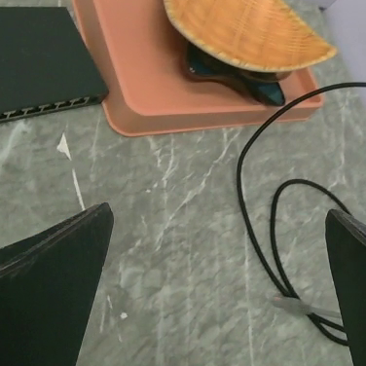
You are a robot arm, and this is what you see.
Say the depth of the terracotta tray at (175, 116).
Somewhere near 15.9 inches.
Say the depth of the spot at pixel (156, 205).
Somewhere near 15.6 inches.
Say the depth of the spot at pixel (194, 261).
Somewhere near 15.5 inches.
Say the depth of the spot at pixel (27, 137).
Somewhere near 13.9 inches.
Say the depth of the spot at pixel (62, 341).
Somewhere near 4.6 inches.
Say the depth of the spot at pixel (225, 228).
Somewhere near 16.9 inches.
In terms of distance from the camera, by what margin does the spot at pixel (296, 122) exceed the spot at pixel (295, 312)?
5.4 inches more distance.
